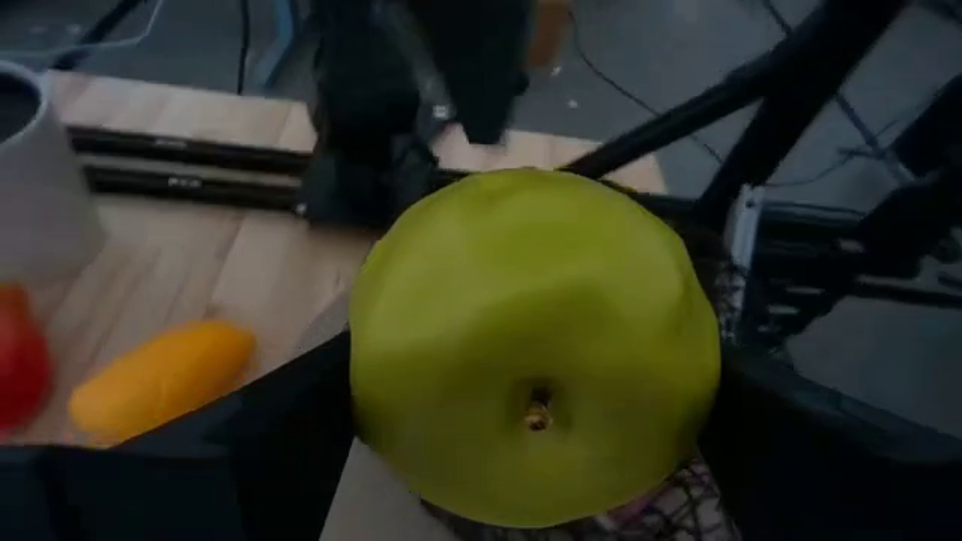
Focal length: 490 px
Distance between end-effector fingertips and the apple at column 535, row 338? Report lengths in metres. ~0.035 m
